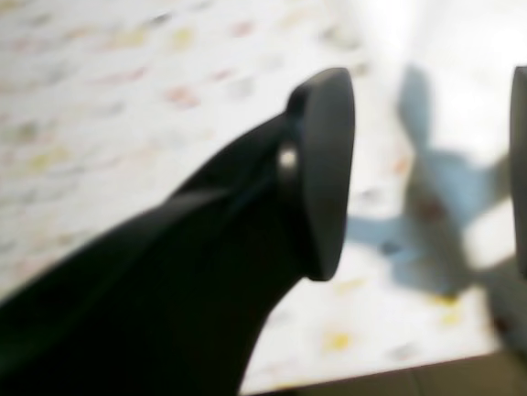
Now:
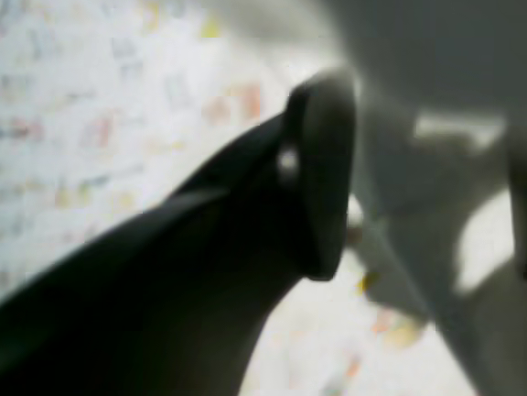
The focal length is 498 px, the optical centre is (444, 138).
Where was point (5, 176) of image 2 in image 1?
[52, 32]
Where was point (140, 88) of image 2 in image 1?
out of view
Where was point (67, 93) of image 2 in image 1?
out of view
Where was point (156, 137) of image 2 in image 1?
out of view
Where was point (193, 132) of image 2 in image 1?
out of view
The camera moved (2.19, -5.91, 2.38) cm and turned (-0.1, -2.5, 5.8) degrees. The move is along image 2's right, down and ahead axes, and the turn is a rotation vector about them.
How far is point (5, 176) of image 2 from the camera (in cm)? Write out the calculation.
In image 1: (52, 32)
Lens distortion: too large to triangulate
Estimated depth ~ 26.7 cm
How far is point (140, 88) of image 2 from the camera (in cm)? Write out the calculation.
In image 1: out of view, so can't triangulate
Estimated depth ~ 19.3 cm
